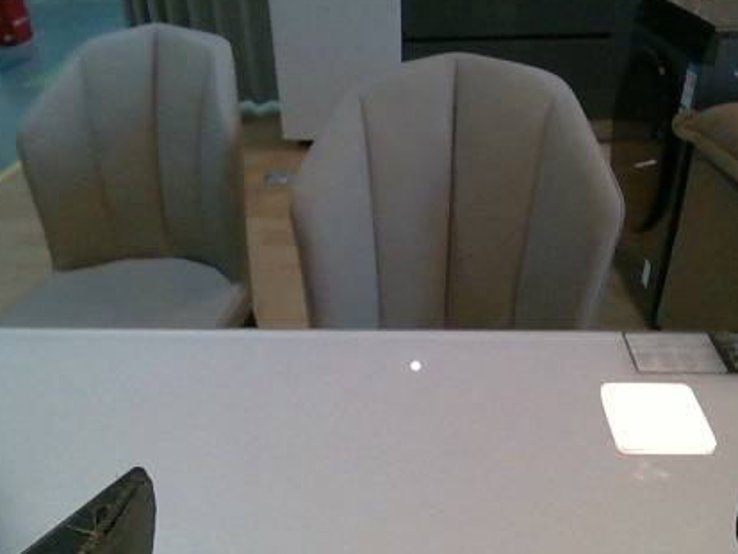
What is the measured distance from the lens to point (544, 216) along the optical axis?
1038mm

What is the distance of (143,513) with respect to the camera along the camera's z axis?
94 mm

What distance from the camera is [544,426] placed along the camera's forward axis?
0.649 metres

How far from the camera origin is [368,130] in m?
1.042

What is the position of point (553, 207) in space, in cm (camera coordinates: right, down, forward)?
(26.7, -9.9, 103.1)

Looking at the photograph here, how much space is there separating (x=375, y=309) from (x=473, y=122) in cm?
31.4

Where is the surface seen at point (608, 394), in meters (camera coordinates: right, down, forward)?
(0.237, 0.117, 0.689)

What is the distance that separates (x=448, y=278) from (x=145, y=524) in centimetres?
103.5

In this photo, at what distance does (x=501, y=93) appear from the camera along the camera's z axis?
3.388 feet

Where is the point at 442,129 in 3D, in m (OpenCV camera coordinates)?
(0.108, -0.213, 1.050)

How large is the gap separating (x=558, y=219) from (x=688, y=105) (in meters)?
0.983

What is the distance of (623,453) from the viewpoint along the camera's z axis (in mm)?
615

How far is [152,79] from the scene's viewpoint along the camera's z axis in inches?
52.70

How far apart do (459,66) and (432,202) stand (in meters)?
0.195

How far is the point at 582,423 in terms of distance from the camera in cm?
65.3

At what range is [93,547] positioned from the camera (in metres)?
0.080
